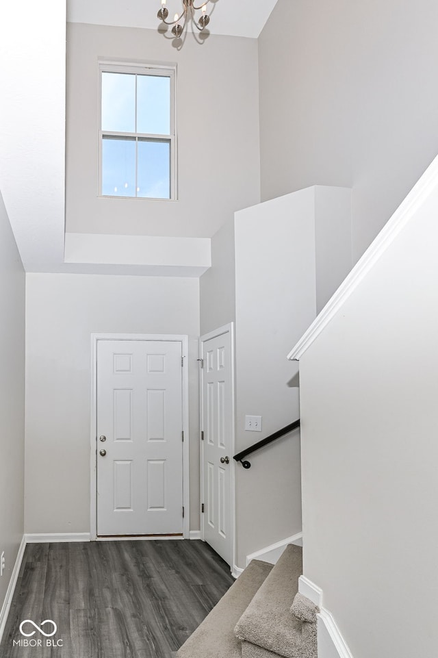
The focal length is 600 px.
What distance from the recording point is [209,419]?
5457 mm

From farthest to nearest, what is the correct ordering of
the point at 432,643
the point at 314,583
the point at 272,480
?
the point at 272,480 → the point at 314,583 → the point at 432,643

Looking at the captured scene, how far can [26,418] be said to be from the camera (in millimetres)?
5551

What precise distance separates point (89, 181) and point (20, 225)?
6.24 feet

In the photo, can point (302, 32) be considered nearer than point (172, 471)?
Yes

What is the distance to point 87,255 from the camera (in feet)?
17.7

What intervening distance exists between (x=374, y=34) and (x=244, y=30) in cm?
270

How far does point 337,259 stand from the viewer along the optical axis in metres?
4.12

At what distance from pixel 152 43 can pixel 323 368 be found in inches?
181

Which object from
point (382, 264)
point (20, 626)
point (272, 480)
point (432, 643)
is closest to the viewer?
point (432, 643)

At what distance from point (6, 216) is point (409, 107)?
2428 mm

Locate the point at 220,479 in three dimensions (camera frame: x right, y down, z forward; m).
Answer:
(0.01, 1.26, 4.98)

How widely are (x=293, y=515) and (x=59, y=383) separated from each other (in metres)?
2.65

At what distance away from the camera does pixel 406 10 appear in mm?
3219

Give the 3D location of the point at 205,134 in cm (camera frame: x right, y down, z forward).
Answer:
(-13, -194, 593)

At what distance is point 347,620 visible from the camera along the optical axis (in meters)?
2.28

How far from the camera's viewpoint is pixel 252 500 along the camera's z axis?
4324 mm

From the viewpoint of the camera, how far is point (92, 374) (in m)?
5.73

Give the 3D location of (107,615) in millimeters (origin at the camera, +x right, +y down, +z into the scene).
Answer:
(-704, 1810, 3766)

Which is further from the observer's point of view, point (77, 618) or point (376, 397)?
point (77, 618)

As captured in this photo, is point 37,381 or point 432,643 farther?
point 37,381

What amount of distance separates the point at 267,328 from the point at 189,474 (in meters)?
2.13

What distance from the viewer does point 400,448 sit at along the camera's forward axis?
1.89 m
